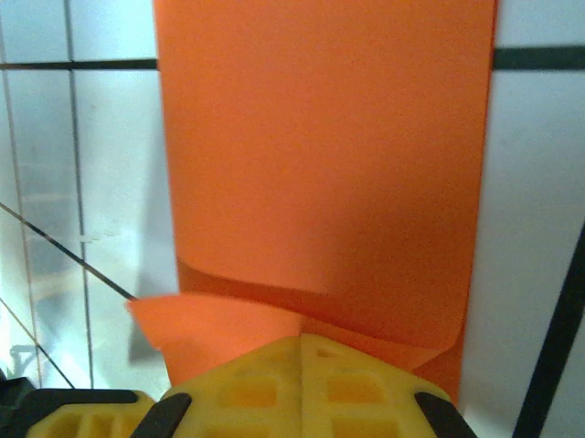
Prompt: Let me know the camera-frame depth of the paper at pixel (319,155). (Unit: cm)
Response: 8.8 cm.

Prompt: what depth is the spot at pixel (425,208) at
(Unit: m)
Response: It's about 0.074 m away.

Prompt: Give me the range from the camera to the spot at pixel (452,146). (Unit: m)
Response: It's 0.069 m away.

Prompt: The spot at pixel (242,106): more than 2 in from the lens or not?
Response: yes

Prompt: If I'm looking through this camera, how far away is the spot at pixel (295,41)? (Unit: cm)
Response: About 8.6 cm.

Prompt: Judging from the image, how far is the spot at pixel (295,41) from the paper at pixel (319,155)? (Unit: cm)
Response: Somewhere around 2.8 cm.

